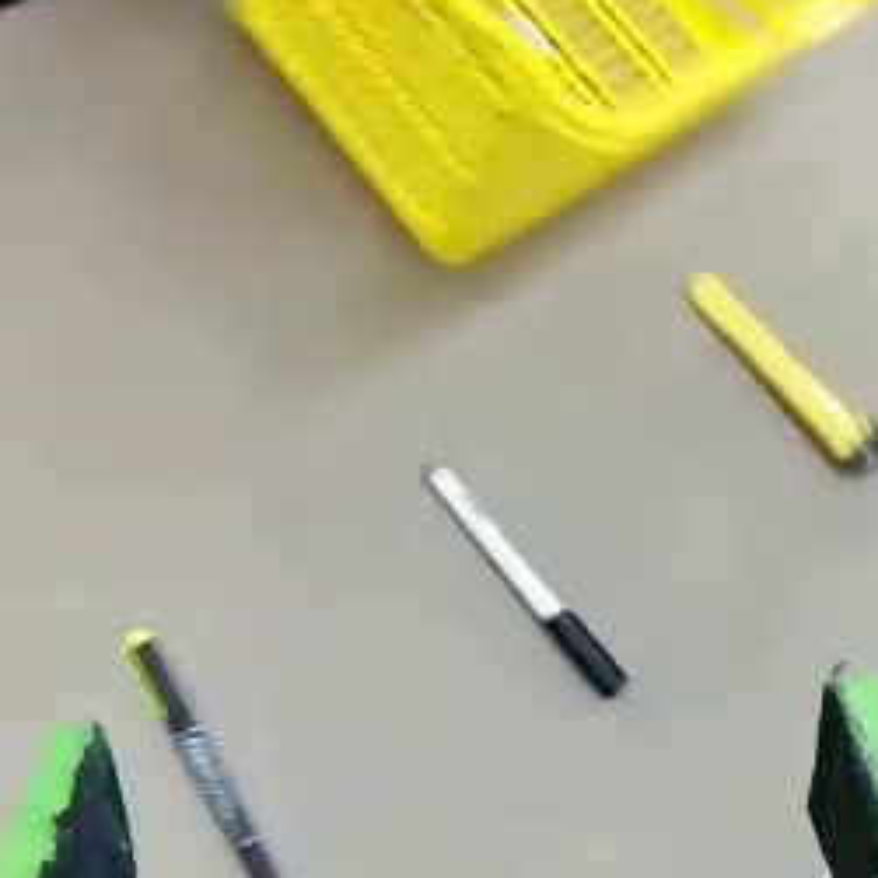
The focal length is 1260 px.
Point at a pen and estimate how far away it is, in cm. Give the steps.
Position in the image: (519, 575)
Opposite edges: (431, 467), (617, 690)
Span in the image = √((617 - 431)² + (690 - 467)²) = 290 px
True span ≈ 13.9 cm
Distance from the camera = focal length · true span / span in the image = 1260 · 13.9 / 290 = 60.4 cm
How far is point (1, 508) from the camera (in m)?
0.527
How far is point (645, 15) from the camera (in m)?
0.761
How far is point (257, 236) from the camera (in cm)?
61.6
